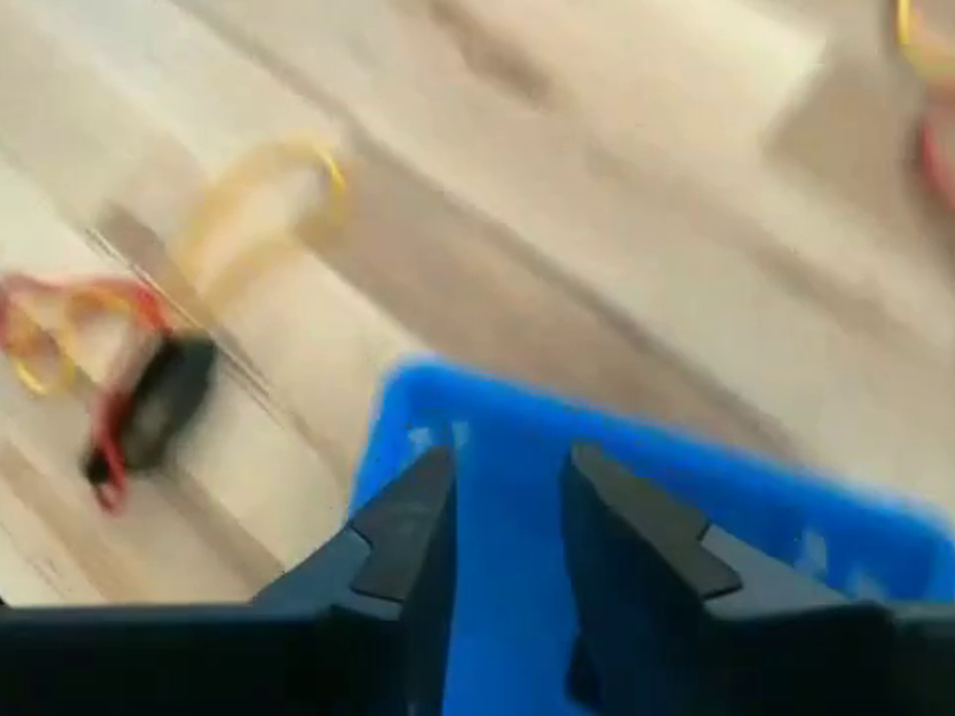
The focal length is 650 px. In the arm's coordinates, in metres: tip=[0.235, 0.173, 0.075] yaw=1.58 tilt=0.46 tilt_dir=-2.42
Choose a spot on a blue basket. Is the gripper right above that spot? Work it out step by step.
Blue basket: at (862, 539)
Where the gripper would land: (548, 443)
Error right in the image ~ 0.060 m
Error up in the image ~ -0.016 m
Image right, in the arm's axes = (cos(yaw), sin(yaw)) = (cos(1.58), sin(1.58)) = (-0.009, 1.000)
Image up, in the arm's axes = (-sin(yaw), cos(yaw)) = (-1.000, -0.009)
Move = error right * image right + error up * image up = 0.060 * (-0.009, 1.000) + (-0.016) * (-1.000, -0.009) = (0.015, 0.060) m
Target = tip + move = (0.235, 0.173) + (0.015, 0.060) = (0.250, 0.233) m
Length of the move = sqrt(0.015**2 + 0.060**2) = 0.062 m
Lined up (within 0.02 m)? 0.062 >= 0.02, so no
